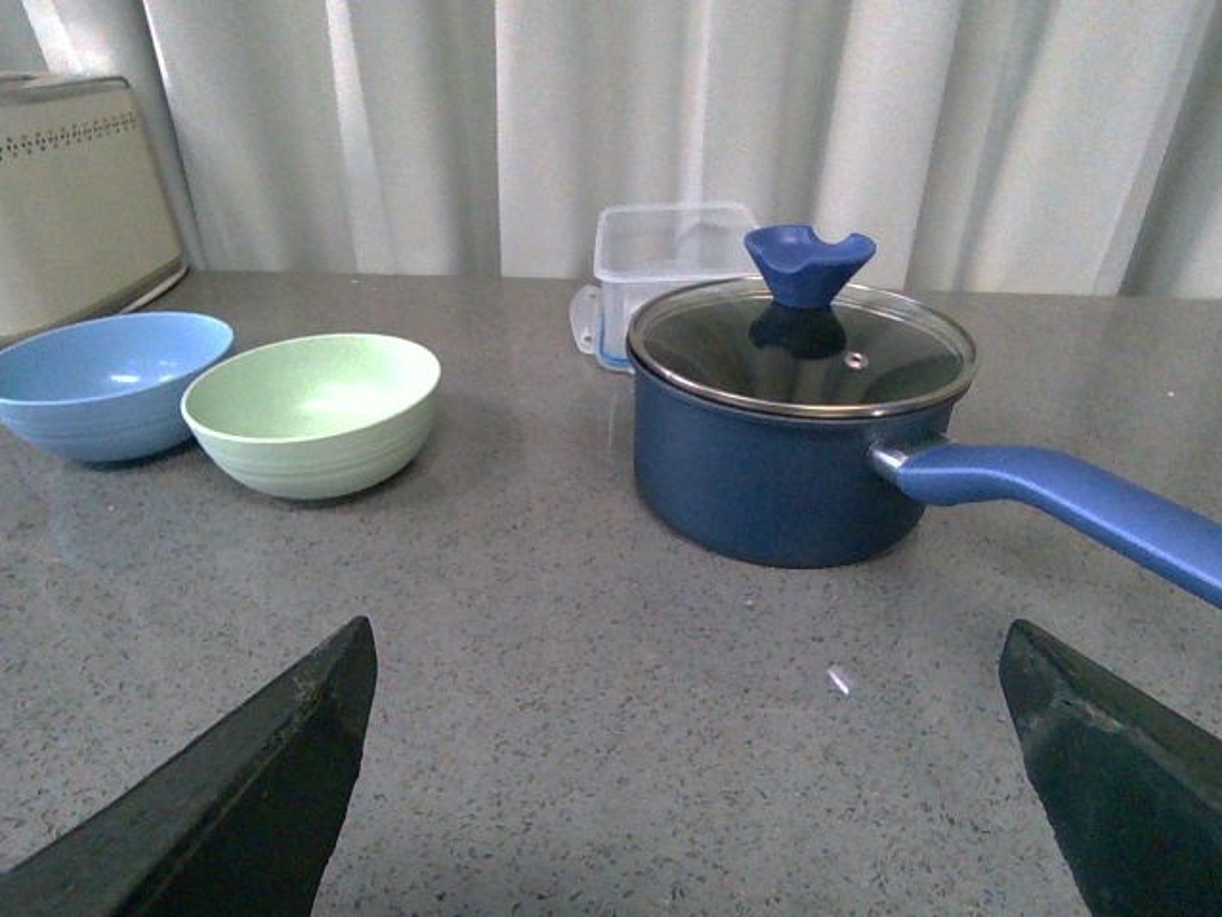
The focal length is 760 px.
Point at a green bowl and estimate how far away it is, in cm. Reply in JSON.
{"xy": [308, 419], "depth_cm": 47.3}
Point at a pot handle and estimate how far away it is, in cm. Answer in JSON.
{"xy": [1138, 524], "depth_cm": 23.8}
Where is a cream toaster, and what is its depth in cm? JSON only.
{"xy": [90, 247], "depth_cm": 63.5}
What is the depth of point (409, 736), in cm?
28.3
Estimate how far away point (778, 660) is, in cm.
31.7
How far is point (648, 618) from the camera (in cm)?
33.8
